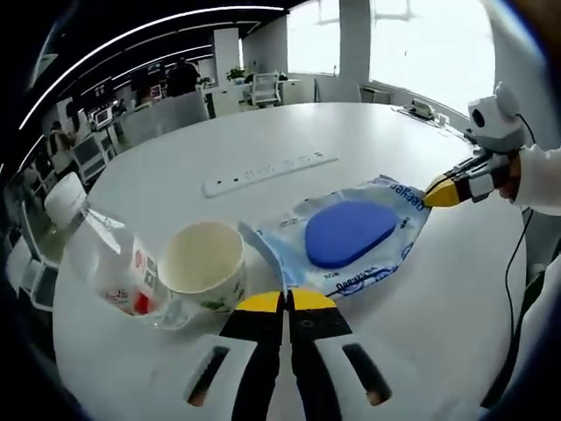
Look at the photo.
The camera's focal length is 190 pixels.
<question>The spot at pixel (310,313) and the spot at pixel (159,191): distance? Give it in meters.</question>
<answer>Approximately 0.382 m.</answer>
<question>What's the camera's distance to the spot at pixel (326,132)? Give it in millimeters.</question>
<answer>Maybe 527 mm.</answer>
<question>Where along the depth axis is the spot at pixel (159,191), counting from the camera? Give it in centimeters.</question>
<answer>The camera is 32.5 cm from the spot at pixel (159,191).</answer>
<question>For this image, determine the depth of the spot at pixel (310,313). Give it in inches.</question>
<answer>It's about 3.2 in away.</answer>
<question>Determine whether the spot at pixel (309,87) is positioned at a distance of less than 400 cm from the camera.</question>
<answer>Yes</answer>
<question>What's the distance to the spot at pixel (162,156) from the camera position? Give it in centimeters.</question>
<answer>Maybe 46.2 cm.</answer>
